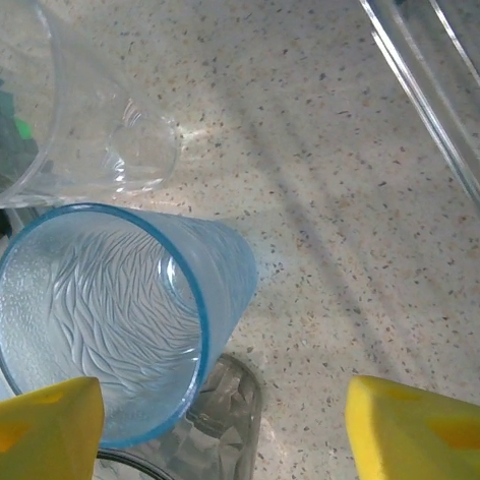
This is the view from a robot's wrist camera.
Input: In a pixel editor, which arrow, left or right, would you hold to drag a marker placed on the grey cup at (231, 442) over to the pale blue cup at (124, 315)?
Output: left
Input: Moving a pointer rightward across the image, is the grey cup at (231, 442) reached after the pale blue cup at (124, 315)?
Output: yes
